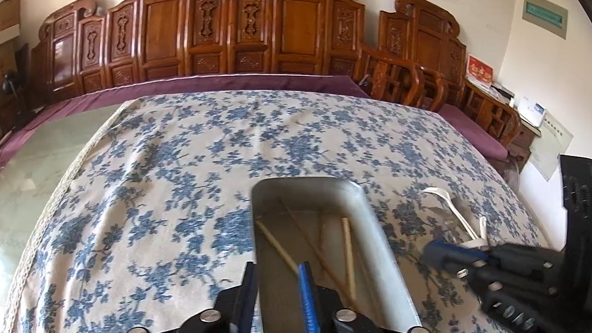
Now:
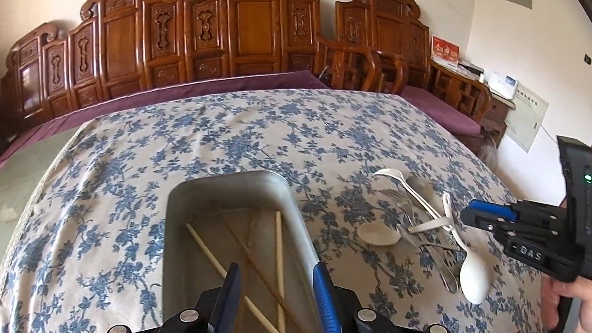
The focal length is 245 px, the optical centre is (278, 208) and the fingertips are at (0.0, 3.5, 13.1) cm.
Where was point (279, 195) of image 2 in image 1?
[350, 203]
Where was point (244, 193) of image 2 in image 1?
[317, 197]
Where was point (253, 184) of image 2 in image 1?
[327, 189]
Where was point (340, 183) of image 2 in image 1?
[395, 196]
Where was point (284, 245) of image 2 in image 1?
[353, 251]
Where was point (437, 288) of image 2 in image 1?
[473, 301]
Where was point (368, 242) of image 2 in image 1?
[421, 254]
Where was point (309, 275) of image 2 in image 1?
[378, 280]
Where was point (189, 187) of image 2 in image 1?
[268, 185]
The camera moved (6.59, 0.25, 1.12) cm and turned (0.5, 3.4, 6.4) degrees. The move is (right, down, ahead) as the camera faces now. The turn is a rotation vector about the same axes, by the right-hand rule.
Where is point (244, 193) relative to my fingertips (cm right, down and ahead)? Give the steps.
Same point in image 1: (317, 197)
Lens distortion: small
Corrected for the turn = (317, 197) rotated by (-0.5, -3.4, -6.4) degrees = (301, 196)
Shift in x = 301 - 244 = 57 px
Pixels from centre = 301 - 278 = 23 px
Depth = (focal length * move right - pixels from centre * move ahead) / shift = (245 * 6.59 - 23 * 1.12) / 57 = (1614.55 - 25.76) / 57 = 1588.79 / 57 = 27.9 cm
Right of the camera = (x - centre x) * depth / focal length = (244 - 278) * 27.9 / 245 = -3.9 cm
Down from the camera = (y - centre y) * depth / focal length = (193 - 208) * 27.9 / 245 = -1.7 cm
Offset = (right, down, depth) - fingertips = (-3.9, -1.7, 27.9) - (0.0, 3.5, 13.1) = (-3.9, -5.2, 14.8) cm
Would the fingertips close on that exact spot? no
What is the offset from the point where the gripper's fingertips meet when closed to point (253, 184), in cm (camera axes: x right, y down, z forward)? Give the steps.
Same point in image 1: (327, 189)
Lens distortion: small
Corrected for the turn = (327, 189) rotated by (-0.5, -3.4, -6.4) degrees = (310, 187)
Shift in x = 310 - 253 = 57 px
Pixels from centre = 310 - 278 = 32 px
Depth = (focal length * move right - pixels from centre * move ahead) / shift = (245 * 6.59 - 32 * 1.12) / 57 = (1614.55 - 35.84) / 57 = 1578.71 / 57 = 27.7 cm
Right of the camera = (x - centre x) * depth / focal length = (253 - 278) * 27.7 / 245 = -2.8 cm
Down from the camera = (y - centre y) * depth / focal length = (184 - 208) * 27.7 / 245 = -2.7 cm
Offset = (right, down, depth) - fingertips = (-2.8, -2.7, 27.7) - (0.0, 3.5, 13.1) = (-2.8, -6.2, 14.6) cm
Would the fingertips close on that exact spot? no
